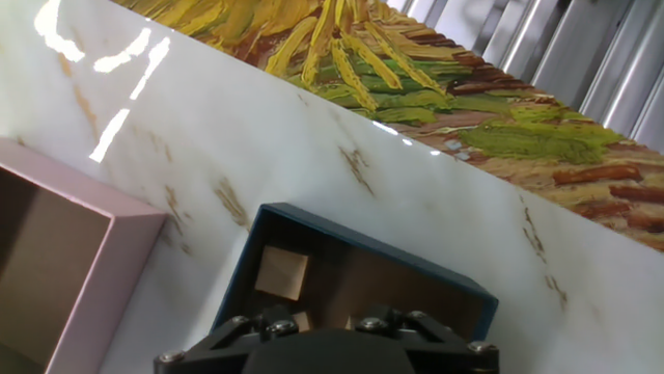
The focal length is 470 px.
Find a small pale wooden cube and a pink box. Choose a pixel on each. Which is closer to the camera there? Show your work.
Small pale wooden cube: at (282, 270), depth ≈ 31.3 cm
Pink box: at (79, 230), depth ≈ 35.4 cm
Compare the depths: 31.3 < 35.4
Answer: small pale wooden cube
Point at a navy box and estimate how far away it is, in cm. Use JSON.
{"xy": [363, 273], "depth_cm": 33.7}
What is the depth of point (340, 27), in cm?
34.6
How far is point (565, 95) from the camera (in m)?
0.34
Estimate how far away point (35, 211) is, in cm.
35.6
